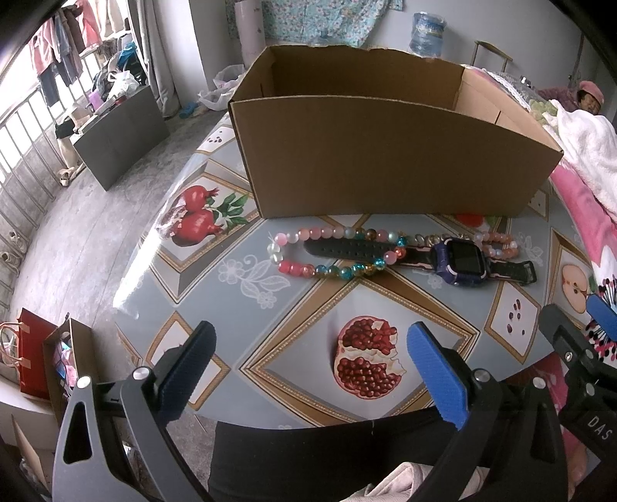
How far is the spot at (422, 82) from where the picture was taken?
Answer:
Roughly 0.251 m
what is distance of the spot at (429, 293) to the camera
Answer:
Roughly 0.171 m
I want to know how far the spot at (342, 283) is from the camera.
Answer:
Roughly 0.179 m
which is nearer, the spot at (422, 350) or the spot at (173, 214)
Answer:
The spot at (422, 350)
Order the spot at (209, 183) and the spot at (193, 424) by distance to the camera: which is closest?
Answer:
The spot at (209, 183)
What distance separates the spot at (422, 82) from the spot at (193, 424)?
Answer:
Roughly 0.946 m
